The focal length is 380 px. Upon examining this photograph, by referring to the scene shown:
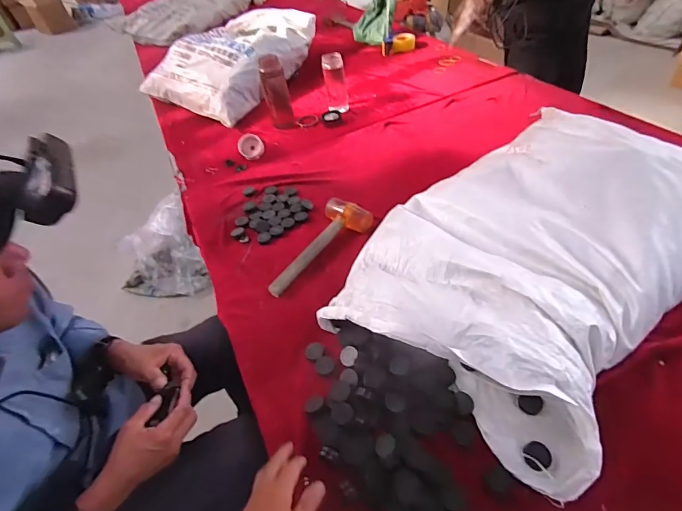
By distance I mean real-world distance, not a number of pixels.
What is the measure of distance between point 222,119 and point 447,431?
46.11 inches

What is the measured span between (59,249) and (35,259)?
10.3cm

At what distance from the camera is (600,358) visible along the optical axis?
551 mm

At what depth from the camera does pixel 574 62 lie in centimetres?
143.9

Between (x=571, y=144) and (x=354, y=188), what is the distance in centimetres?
51.5

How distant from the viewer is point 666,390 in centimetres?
59.8

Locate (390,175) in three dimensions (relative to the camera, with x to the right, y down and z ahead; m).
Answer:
(0.137, -0.222, 1.035)

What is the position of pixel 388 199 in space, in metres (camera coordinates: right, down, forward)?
(0.124, -0.149, 0.993)

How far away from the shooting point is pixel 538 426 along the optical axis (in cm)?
56.8

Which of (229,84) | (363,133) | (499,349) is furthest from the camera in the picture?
(229,84)

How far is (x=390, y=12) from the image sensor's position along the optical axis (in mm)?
1569

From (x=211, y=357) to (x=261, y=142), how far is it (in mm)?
631

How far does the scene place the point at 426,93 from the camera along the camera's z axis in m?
1.314

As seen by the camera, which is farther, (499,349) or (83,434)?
(83,434)

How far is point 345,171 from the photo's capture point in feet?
3.403

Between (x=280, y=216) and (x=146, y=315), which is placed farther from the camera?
(x=146, y=315)

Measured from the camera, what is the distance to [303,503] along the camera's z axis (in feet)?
1.504

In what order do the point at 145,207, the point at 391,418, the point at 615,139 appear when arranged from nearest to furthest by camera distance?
the point at 391,418, the point at 615,139, the point at 145,207

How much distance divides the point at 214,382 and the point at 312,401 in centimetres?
38.8

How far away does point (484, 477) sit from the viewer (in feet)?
1.749

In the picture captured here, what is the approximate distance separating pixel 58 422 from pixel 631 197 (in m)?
1.063

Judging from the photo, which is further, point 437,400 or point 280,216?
point 280,216

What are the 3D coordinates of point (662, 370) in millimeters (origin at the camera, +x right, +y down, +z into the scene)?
(511, 181, 608)
